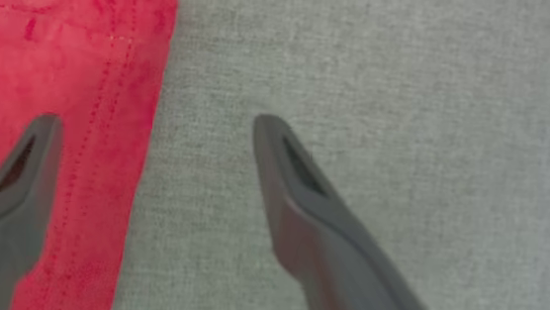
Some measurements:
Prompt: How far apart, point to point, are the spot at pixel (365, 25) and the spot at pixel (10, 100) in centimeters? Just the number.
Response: 10.8

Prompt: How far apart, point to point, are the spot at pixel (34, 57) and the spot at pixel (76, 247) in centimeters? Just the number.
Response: 5.3

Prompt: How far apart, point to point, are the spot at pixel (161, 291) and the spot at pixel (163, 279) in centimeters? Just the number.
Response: 0.4

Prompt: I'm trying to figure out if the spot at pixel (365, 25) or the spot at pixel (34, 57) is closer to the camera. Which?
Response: spot at pixel (34, 57)

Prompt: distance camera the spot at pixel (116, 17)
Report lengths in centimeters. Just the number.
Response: 12.2

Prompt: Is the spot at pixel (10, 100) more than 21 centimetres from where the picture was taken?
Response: No

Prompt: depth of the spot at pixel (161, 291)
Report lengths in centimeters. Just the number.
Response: 14.2

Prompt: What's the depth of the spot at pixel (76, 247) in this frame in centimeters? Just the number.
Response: 12.9

